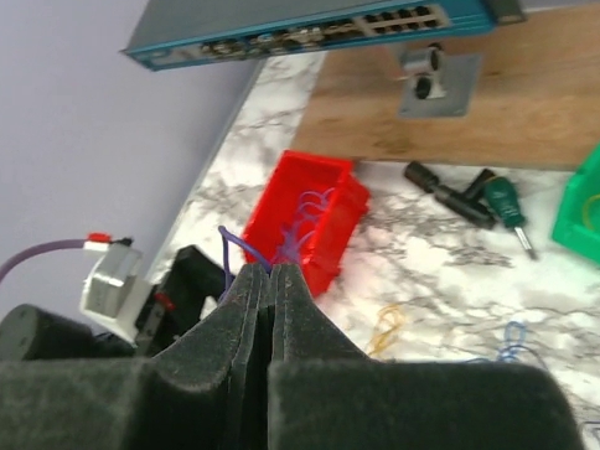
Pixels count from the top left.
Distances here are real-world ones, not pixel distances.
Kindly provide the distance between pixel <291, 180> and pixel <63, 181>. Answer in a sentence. It comes to 36.7 cm.
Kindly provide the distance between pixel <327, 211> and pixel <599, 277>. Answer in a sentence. It comes to 28.7 cm.
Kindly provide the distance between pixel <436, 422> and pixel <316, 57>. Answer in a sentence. It comes to 85.5 cm.
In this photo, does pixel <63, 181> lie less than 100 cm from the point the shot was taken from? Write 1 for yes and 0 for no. 1
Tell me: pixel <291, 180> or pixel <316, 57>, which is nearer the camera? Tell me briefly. Pixel <291, 180>, by the look of it.
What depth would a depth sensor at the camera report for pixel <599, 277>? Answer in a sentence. It's roughly 47.0 cm from the lens.
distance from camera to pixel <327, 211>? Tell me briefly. Estimated at 58.5 cm.
